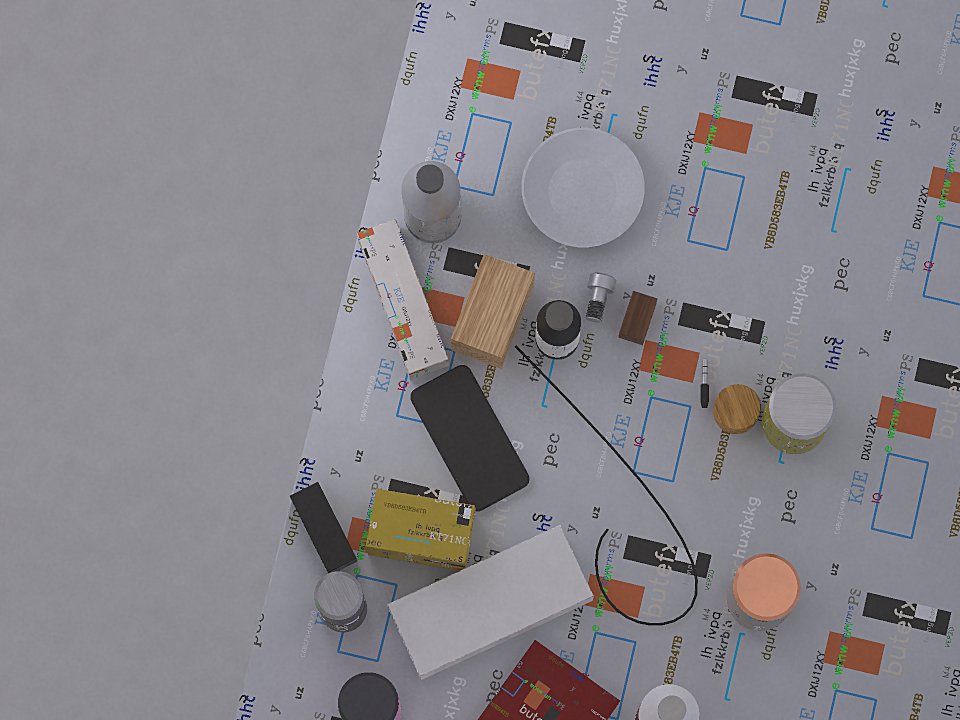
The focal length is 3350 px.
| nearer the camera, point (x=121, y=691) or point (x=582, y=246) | Point (x=582, y=246) |
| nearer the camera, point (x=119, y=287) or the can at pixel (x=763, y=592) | The can at pixel (x=763, y=592) |
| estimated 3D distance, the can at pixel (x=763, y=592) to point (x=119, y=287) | 4 feet |
